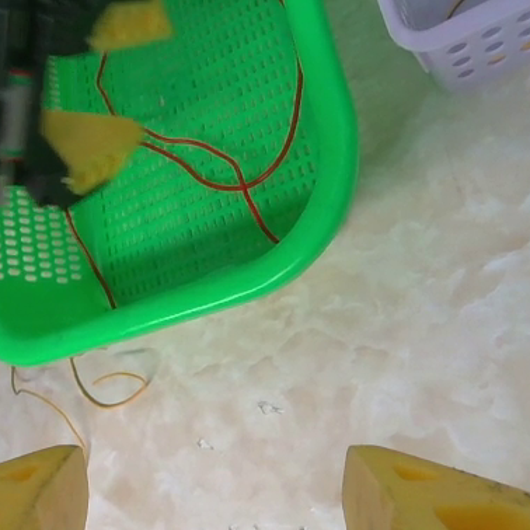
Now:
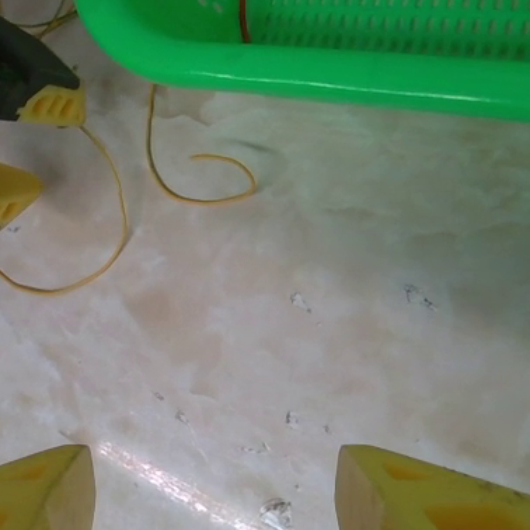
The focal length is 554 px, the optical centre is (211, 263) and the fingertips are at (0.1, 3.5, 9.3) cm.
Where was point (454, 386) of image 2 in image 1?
[314, 458]
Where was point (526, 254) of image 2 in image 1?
[314, 349]
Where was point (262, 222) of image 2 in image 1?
[162, 399]
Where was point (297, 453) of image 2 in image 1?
out of view
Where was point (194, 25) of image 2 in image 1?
[56, 307]
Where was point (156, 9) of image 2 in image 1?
[25, 313]
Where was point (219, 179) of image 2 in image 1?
[126, 382]
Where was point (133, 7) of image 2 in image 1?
[7, 325]
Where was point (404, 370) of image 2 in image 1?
[282, 462]
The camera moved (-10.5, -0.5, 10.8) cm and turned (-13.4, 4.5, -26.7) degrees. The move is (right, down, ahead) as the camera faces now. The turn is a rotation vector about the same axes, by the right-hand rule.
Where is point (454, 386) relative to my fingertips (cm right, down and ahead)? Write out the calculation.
Same point in image 1: (314, 458)
Lens distortion: small
With the camera's turn undone = (314, 458) rotated by (13.4, -4.5, 26.7) degrees = (203, 338)
Disparity in x = 203 - 454 = -251 px
Pixels from centre = 203 - 211 = -8 px
Depth = (focal length × move right - pixels from centre × move ahead) / disparity = (554 × (-10.5) - (-8) × 10.8) / (-251) = (-5817 - (-86.4)) / (-251) = -5730.6 / (-251) = 22.8 cm
Right of the camera = (x - centre x) × depth / focal length = (454 - 211) × 22.8 / 554 = 10.0 cm
Down from the camera = (y - centre y) × depth / focal length = (386 - 263) × 22.8 / 554 = 5.1 cm
From the fingertips = (right, down, depth) - fingertips = (10.0, 5.1, 22.8) - (0.1, 3.5, 9.3) = (9.9, 1.6, 13.5) cm
Between the fingers? no
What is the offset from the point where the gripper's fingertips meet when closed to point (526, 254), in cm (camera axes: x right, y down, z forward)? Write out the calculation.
Same point in image 1: (314, 349)
Lens distortion: small
With the camera's turn undone = (314, 349) rotated by (13.4, -4.5, 26.7) degrees = (251, 249)
Disparity in x = 251 - 526 = -275 px
Pixels from centre = 251 - 211 = 40 px
Depth = (focal length × move right - pixels from centre × move ahead) / disparity = (554 × (-10.5) - 40 × 10.8) / (-275) = (-5817 - 432) / (-275) = -6249 / (-275) = 22.7 cm
Right of the camera = (x - centre x) × depth / focal length = (526 - 211) × 22.7 / 554 = 12.9 cm
Down from the camera = (y - centre y) × depth / focal length = (254 - 263) × 22.7 / 554 = -0.4 cm
From the fingertips = (right, down, depth) - fingertips = (12.9, -0.4, 22.7) - (0.1, 3.5, 9.3) = (12.8, -3.9, 13.4) cm
Between the fingers? no
